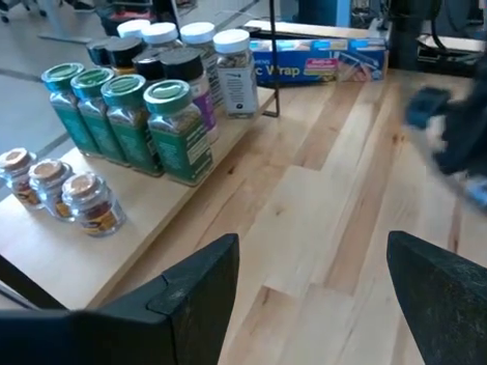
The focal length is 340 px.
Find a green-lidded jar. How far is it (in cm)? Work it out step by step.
Pixel: (176, 125)
Endpoints: (161, 82), (197, 183)
Size in the image = √((197 − 161)² + (183 − 82)²) = 107 px
Physical size ≈ 11.0 cm
Depth = focal length × physical size ÷ size in the image = 340 × 11.0 ÷ 107 = 35.0 cm
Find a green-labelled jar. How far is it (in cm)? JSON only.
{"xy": [88, 82], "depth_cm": 34.2}
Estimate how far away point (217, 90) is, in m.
0.477
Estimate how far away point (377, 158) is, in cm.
46.2
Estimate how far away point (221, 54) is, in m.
0.411
